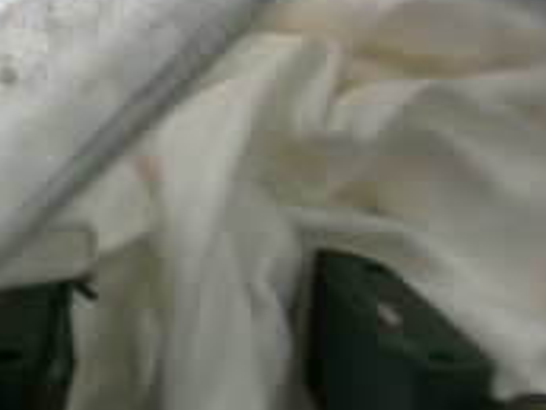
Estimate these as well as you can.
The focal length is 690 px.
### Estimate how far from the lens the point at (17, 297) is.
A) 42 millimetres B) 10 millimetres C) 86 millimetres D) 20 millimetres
C

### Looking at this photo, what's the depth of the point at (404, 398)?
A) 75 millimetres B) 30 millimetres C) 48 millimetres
A

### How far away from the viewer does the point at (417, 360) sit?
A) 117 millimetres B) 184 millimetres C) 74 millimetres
C

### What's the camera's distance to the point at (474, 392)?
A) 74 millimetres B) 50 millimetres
A

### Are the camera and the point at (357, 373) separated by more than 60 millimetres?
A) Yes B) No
A

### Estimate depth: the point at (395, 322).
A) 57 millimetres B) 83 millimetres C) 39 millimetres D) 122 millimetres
B

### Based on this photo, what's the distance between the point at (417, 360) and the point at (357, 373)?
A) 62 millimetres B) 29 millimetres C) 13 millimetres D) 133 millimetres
C

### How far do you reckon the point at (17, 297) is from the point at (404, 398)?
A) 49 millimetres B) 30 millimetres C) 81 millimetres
A

